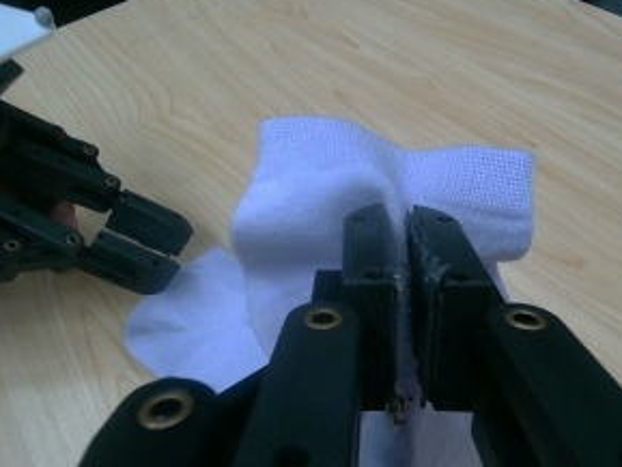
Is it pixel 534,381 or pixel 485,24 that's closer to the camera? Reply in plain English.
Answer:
Pixel 534,381 is nearer the lens.
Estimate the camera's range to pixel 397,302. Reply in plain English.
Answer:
Its depth is about 0.079 metres.
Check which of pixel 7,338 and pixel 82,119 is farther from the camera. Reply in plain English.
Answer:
Farther: pixel 82,119
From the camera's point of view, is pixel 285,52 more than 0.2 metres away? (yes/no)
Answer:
Yes
